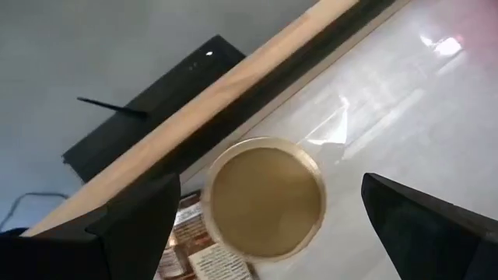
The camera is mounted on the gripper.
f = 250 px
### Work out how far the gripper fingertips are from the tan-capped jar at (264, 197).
Distance is 0.013 meters.

